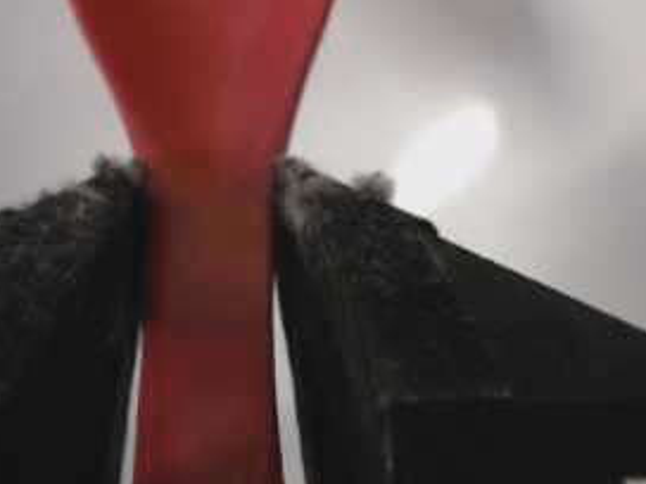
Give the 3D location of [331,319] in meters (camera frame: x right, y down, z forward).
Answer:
(0.001, 0.006, 0.115)

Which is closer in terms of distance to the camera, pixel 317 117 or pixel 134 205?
pixel 134 205

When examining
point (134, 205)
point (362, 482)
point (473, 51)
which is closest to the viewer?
point (362, 482)

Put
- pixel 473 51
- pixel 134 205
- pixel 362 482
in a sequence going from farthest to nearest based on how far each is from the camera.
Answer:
pixel 473 51
pixel 134 205
pixel 362 482

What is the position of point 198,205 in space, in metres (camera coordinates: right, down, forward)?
(-0.012, -0.004, 0.154)

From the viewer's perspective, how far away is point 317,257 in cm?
12.5

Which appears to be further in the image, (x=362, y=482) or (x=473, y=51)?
(x=473, y=51)

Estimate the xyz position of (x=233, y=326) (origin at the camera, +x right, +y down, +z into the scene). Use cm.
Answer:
(-0.8, 0.8, 14.4)

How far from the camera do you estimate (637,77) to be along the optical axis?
0.21 m

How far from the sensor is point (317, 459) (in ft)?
0.43

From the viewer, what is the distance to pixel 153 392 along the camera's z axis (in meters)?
0.14

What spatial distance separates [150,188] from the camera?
155 millimetres

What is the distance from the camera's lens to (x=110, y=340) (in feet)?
0.43

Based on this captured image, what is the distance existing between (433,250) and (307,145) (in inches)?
4.57

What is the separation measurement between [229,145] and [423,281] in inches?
2.01

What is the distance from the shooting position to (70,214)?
0.13 metres

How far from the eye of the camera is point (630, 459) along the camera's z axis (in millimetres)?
81

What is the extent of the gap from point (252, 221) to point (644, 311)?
74 mm

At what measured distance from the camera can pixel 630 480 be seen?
0.08 meters

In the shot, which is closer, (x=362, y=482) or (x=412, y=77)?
(x=362, y=482)

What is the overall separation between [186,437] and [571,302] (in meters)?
0.04

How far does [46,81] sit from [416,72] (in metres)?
0.06
